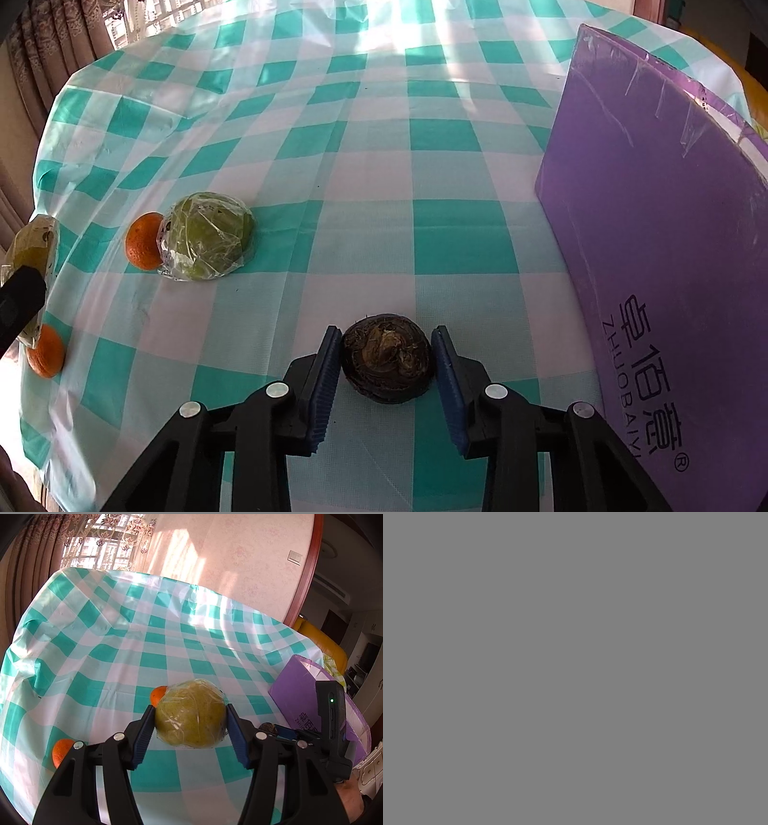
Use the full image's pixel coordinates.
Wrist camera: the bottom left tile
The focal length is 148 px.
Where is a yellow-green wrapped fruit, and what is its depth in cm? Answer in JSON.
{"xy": [190, 713], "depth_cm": 9.9}
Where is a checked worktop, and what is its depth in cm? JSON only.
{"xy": [152, 638], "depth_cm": 40.0}
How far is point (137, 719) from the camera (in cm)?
19.1
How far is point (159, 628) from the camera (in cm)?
46.8
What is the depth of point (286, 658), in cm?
48.5
